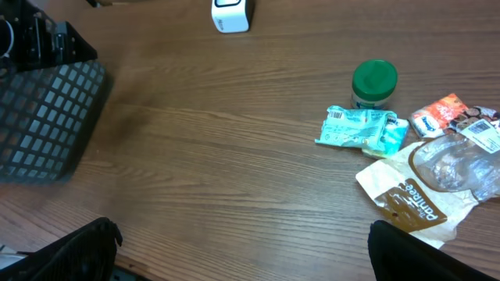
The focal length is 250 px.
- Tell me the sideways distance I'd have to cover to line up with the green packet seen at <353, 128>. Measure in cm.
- Just about 18.0 centimeters to the right.
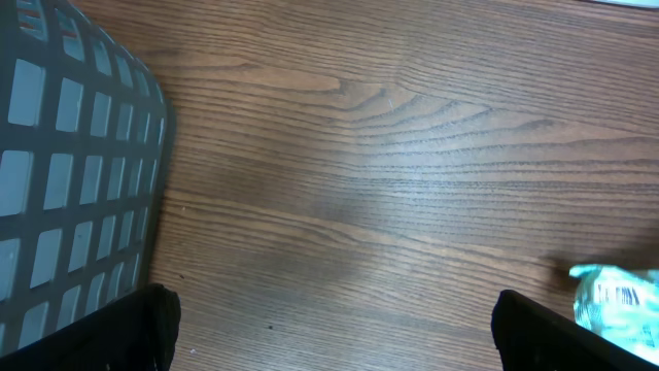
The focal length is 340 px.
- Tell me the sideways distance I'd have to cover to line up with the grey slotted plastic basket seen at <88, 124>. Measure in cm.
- Just about 12.1 centimeters to the left.
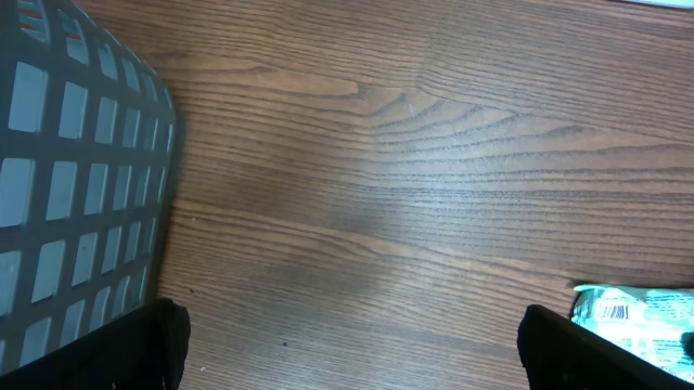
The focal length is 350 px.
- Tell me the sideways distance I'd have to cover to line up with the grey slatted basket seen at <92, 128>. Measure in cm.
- Just about 12.1 centimeters to the left.
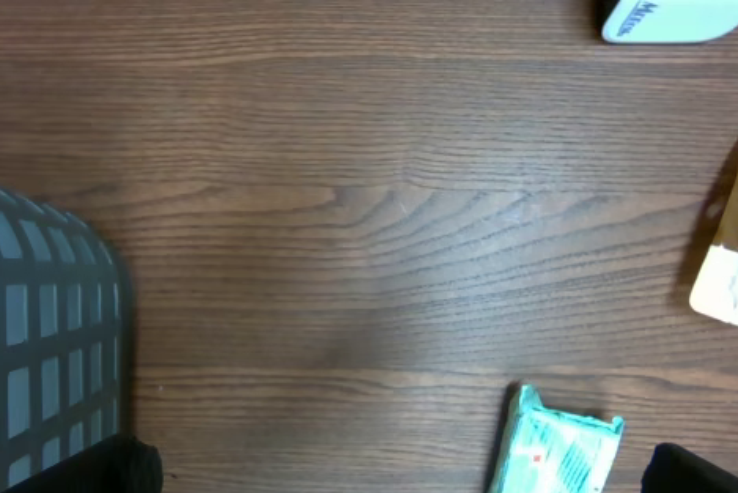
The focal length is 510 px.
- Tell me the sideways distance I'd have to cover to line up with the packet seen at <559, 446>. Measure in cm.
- Just about 10.5 centimeters to the right.
